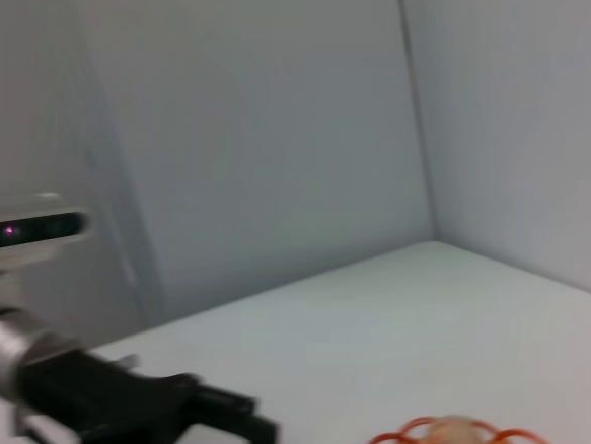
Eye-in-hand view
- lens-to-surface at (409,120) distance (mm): 864
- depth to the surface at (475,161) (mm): 764
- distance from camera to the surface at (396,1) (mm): 826
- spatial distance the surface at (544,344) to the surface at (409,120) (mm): 415
